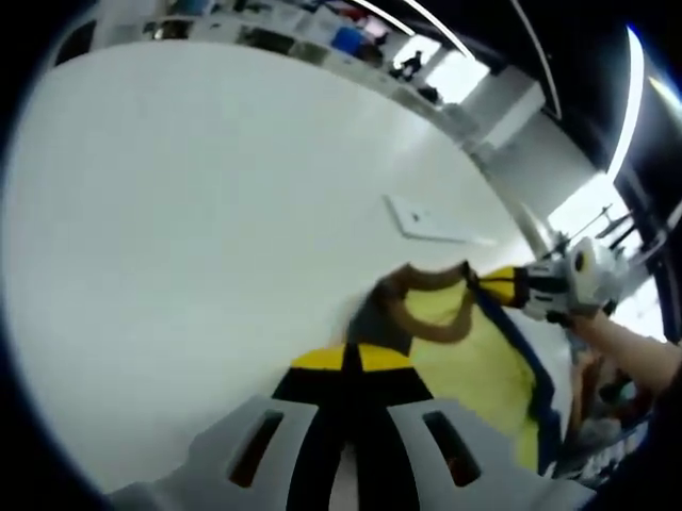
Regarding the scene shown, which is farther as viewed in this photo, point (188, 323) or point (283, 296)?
point (283, 296)

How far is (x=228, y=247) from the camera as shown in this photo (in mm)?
120

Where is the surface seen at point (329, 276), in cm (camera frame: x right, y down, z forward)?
(-1.3, 1.8, 14.8)

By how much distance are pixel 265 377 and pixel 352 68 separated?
7.017ft

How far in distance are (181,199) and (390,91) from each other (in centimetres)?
229.3

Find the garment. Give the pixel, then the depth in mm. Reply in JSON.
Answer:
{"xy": [469, 357], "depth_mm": 162}

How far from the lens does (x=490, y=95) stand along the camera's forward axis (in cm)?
282.3

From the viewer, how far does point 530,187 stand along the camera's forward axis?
11.388 feet

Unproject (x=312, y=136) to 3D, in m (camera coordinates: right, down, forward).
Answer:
(-0.042, -0.129, 0.236)

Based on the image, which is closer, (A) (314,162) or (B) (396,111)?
(A) (314,162)

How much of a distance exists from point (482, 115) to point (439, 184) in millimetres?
4214

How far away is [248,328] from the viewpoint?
10.3 centimetres

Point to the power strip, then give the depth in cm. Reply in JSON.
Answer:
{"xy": [432, 224], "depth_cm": 26.3}

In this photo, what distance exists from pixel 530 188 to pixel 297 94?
16.638 feet

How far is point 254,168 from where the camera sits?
6.44 inches

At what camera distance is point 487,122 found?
3018 mm

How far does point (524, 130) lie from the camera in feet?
10.89

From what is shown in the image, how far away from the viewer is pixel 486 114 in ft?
9.82

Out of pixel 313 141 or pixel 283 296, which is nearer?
pixel 283 296
